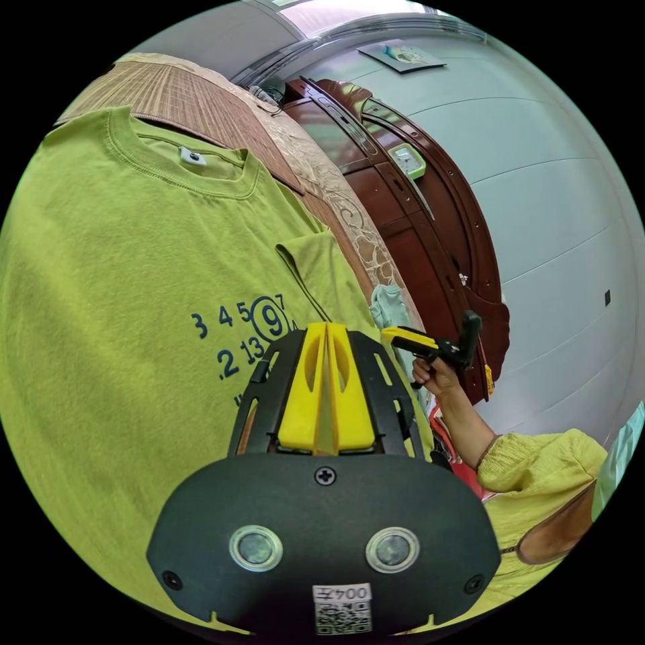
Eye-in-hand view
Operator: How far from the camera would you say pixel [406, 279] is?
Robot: Maybe 978 mm.
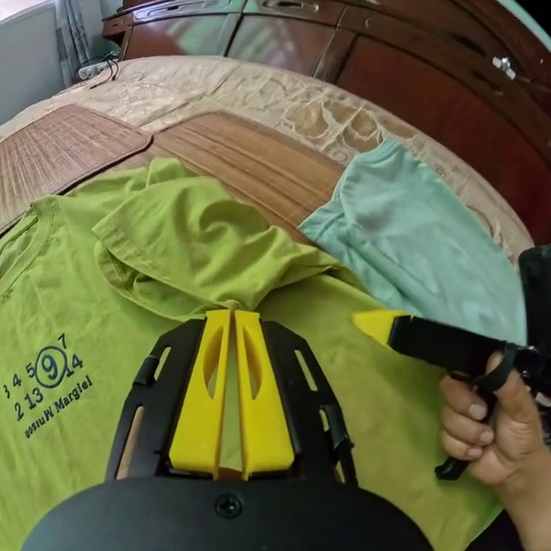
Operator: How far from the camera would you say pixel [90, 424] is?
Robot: Maybe 174 mm.
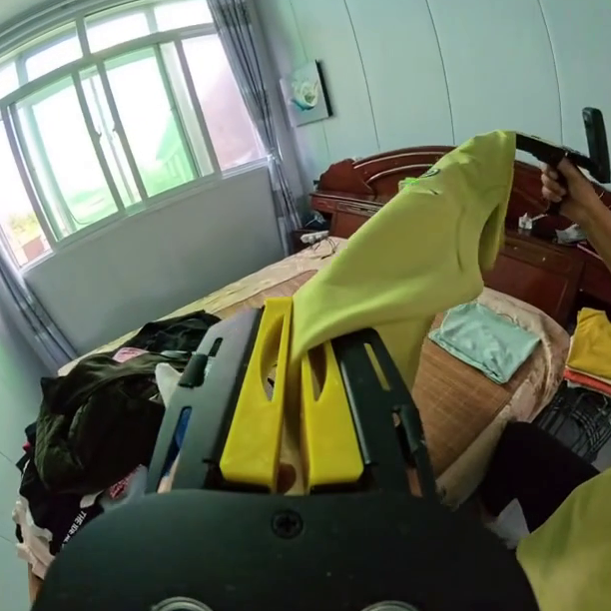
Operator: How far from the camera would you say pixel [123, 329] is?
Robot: Maybe 3072 mm.
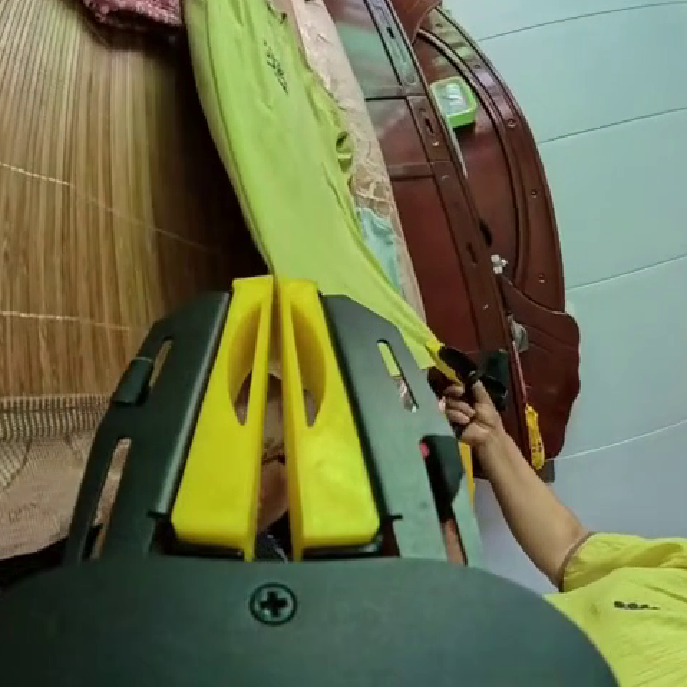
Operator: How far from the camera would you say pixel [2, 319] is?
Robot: Maybe 173 mm.
